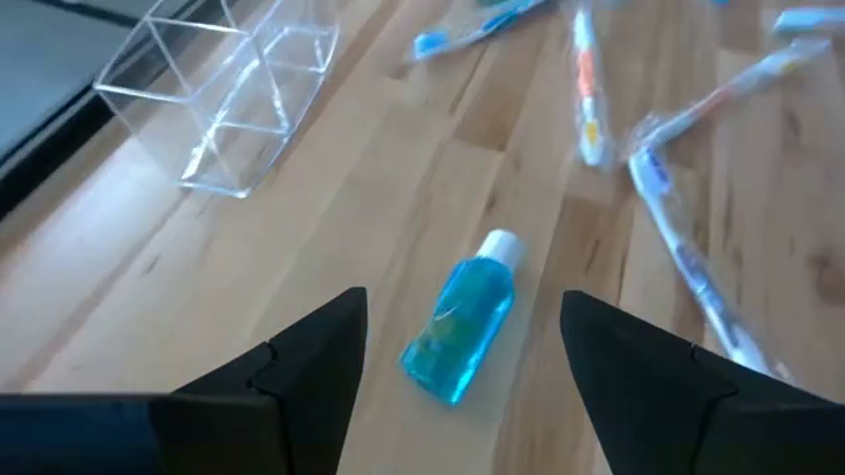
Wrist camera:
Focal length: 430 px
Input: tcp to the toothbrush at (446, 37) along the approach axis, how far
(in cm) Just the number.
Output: 28.4
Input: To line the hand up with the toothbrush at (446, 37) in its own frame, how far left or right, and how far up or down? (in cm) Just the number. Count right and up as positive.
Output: [0.6, 9.3]
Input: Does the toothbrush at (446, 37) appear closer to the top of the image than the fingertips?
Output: yes
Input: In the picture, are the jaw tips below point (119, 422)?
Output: no
